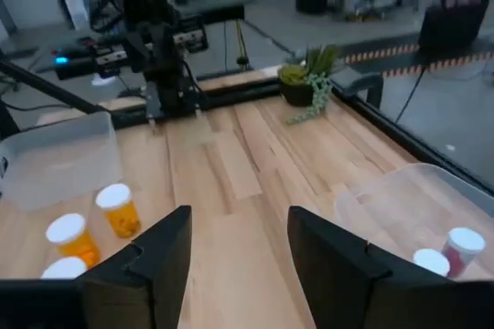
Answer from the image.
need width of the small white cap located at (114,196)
4.3 cm
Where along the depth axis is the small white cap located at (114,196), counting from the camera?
39.1 cm
